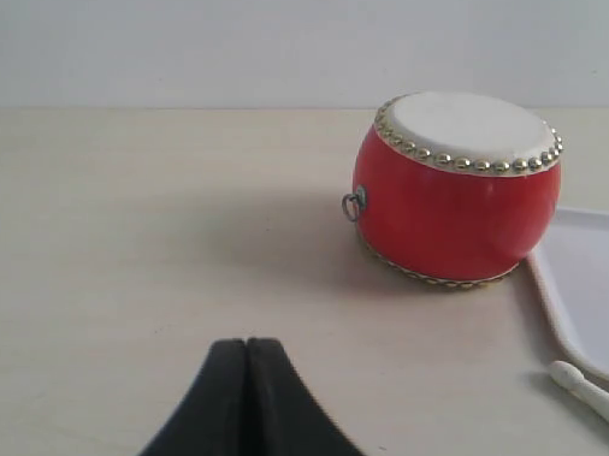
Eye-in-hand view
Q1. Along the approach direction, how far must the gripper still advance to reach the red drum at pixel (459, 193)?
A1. about 255 mm

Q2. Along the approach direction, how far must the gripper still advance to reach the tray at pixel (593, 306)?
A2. about 263 mm

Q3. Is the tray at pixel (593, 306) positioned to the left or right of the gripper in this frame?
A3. right

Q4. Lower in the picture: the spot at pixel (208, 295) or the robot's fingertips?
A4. the robot's fingertips

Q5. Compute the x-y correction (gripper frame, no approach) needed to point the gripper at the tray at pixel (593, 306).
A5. right by 240 mm, down by 124 mm

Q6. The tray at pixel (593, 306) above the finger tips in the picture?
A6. yes

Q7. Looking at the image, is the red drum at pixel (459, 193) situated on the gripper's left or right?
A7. right

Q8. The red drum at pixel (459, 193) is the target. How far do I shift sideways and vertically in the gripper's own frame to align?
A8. right by 135 mm, down by 40 mm

